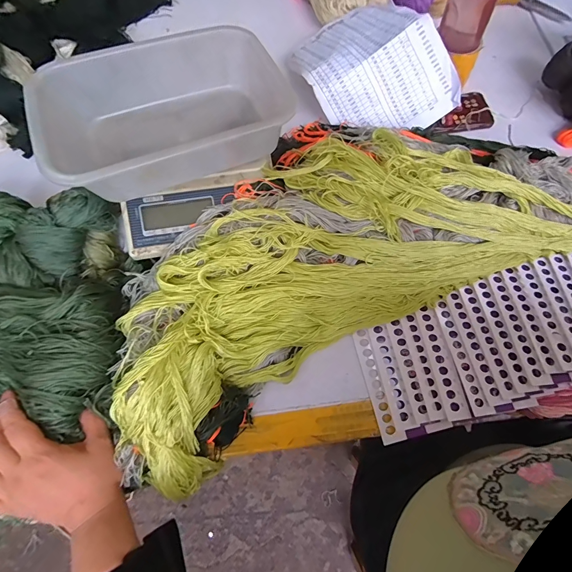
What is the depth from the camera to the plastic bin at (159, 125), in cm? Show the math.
Opposite edges: (32, 148), (291, 86)
Real span across the line of sight ≈ 33.9 cm
Span in pixels = √((291 - 32)² + (148 - 86)²) = 266 px
Focal length ≈ 320 px
Depth = focal length · real span / span in pixels = 320 · 33.9 / 266 = 40.8 cm
